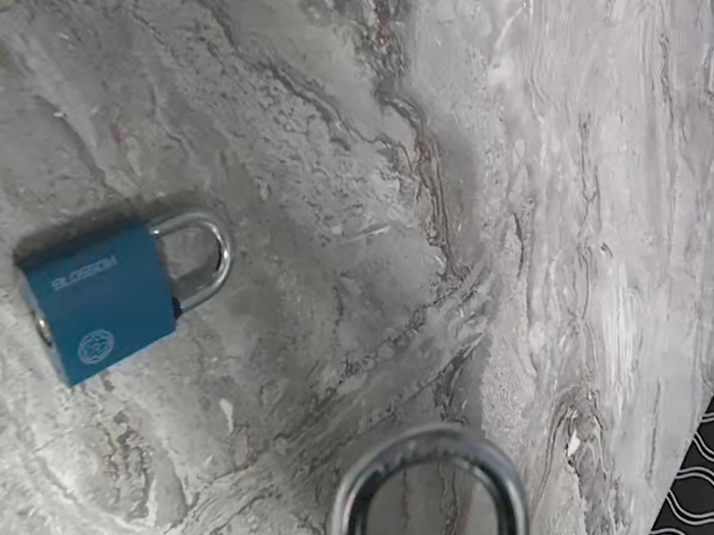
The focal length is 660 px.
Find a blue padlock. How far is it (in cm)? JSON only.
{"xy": [108, 304], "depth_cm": 18.9}
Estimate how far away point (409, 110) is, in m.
0.284
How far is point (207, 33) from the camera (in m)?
0.207
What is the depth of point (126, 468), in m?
0.222
